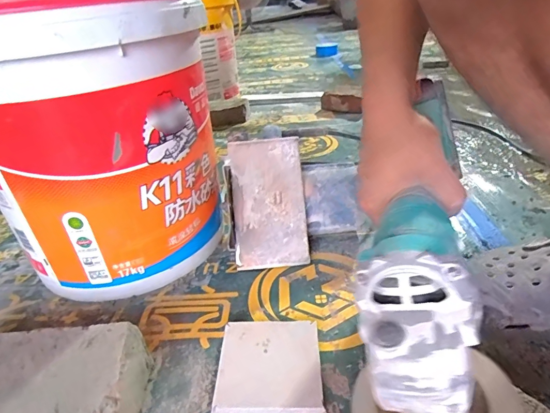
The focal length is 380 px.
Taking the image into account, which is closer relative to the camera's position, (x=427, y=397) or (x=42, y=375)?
(x=427, y=397)

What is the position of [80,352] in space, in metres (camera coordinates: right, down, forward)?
(-0.179, 0.134, 0.349)

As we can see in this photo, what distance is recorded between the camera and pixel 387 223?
28.5 centimetres

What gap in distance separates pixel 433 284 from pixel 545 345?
0.775ft

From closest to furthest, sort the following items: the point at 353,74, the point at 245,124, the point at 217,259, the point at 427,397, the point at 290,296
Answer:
the point at 427,397, the point at 290,296, the point at 217,259, the point at 245,124, the point at 353,74

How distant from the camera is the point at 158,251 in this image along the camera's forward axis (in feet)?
1.533

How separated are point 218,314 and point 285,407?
0.144 meters

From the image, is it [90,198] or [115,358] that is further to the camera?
[90,198]

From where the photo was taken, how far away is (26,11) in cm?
30.2

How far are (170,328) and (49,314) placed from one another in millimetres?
164

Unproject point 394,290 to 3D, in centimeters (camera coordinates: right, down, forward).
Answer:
(7.3, 5.1, 23.4)

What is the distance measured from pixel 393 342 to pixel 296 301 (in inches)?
9.50

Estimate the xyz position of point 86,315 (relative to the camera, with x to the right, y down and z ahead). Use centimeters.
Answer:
(-23.0, 13.3, 46.1)

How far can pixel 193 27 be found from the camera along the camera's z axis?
403mm

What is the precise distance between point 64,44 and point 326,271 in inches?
14.76

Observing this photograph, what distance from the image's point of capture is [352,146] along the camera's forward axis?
823mm

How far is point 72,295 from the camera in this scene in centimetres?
47.9

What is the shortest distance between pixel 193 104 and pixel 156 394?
31.5 centimetres

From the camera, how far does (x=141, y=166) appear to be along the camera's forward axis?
0.410 meters

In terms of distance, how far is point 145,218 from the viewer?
0.439 metres

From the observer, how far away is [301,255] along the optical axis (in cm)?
50.4

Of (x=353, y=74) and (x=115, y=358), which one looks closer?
(x=115, y=358)

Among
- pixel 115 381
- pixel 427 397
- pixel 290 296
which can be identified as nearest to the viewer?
pixel 427 397
